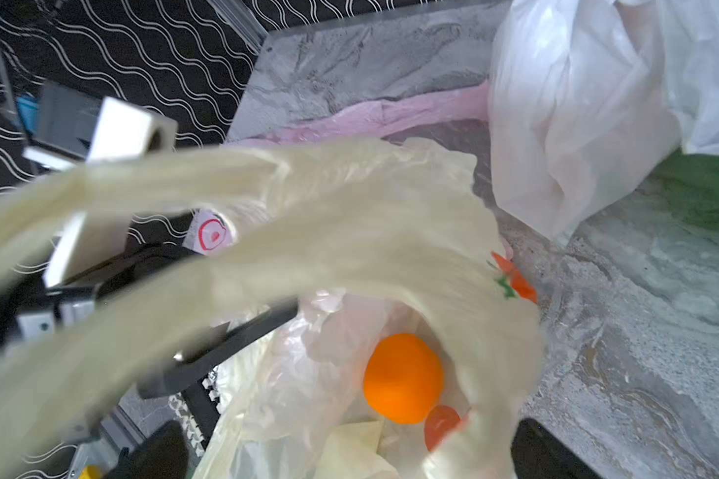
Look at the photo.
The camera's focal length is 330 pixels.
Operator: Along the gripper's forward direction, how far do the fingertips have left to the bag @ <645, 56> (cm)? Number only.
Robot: 17.3
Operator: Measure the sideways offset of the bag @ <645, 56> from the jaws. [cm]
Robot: right: 17.9
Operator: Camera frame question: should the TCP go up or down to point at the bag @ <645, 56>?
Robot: up
